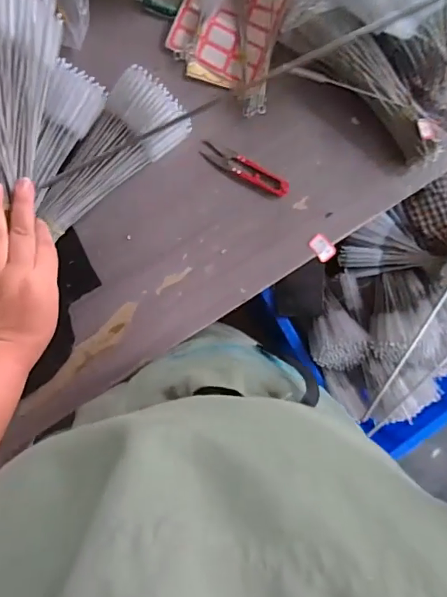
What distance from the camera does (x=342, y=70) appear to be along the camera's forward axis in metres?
0.59

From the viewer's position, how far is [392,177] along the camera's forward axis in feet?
2.10

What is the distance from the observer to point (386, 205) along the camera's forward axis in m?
0.65

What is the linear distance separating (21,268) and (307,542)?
1.044ft

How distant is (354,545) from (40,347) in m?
0.33

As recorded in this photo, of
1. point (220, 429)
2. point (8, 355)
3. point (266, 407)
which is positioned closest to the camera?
point (220, 429)

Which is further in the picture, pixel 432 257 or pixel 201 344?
pixel 432 257

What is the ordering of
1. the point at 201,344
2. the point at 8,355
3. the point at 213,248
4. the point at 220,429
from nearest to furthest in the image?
1. the point at 220,429
2. the point at 8,355
3. the point at 201,344
4. the point at 213,248

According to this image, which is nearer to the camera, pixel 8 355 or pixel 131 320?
pixel 8 355

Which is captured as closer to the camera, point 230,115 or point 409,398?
point 230,115

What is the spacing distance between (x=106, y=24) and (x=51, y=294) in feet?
1.23

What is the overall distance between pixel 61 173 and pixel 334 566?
18.38 inches

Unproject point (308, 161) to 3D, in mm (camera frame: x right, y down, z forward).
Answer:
(108, -176, 623)

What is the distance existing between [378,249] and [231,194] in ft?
1.00

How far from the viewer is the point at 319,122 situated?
0.62m

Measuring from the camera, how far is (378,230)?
0.78 m

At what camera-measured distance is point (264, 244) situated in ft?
2.02

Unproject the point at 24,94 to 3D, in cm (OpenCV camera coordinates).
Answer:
(-18.0, -18.4, 41.6)

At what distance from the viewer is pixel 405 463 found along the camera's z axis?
1.37 metres

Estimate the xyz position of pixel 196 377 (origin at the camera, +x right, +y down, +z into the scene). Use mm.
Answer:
(-24, 68, 405)

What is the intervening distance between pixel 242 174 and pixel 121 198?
0.16m

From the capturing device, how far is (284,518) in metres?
0.17

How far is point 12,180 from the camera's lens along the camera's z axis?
1.318ft
